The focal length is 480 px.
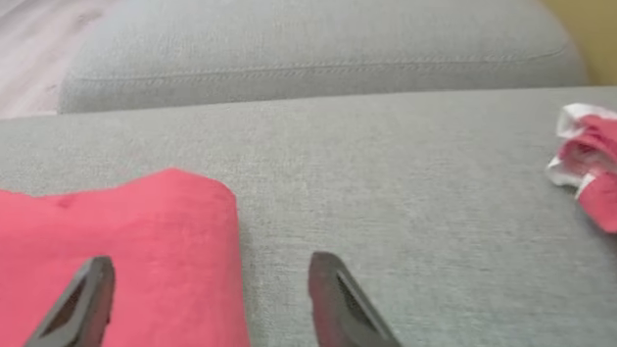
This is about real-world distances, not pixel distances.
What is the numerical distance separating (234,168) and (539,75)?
0.357 metres

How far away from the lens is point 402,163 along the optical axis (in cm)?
25.7

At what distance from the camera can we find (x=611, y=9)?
0.565m

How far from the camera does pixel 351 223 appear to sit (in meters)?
0.213

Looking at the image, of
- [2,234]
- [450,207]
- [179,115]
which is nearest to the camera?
[2,234]

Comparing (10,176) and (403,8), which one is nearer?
(10,176)

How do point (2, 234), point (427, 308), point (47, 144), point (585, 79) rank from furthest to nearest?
point (585, 79) → point (47, 144) → point (427, 308) → point (2, 234)

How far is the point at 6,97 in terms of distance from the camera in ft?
4.102

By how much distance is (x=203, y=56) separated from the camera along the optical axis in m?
0.497

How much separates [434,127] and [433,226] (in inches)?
3.89

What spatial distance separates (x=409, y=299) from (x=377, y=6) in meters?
0.423

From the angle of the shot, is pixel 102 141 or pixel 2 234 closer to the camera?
pixel 2 234

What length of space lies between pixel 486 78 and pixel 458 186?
0.283m

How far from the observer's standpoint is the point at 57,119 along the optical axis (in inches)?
12.94

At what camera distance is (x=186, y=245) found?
0.153 metres

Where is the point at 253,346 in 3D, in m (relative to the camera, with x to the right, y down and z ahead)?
(-0.018, 0.058, 0.157)

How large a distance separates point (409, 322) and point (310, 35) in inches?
15.33

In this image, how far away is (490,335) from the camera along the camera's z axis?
0.167m

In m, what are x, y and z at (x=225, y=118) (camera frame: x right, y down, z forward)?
(-0.054, -0.036, 0.318)

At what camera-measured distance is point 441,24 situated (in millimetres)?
516

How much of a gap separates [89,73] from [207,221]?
407mm

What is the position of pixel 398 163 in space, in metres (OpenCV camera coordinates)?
(0.043, -0.004, 0.257)

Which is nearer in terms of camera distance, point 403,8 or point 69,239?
point 69,239
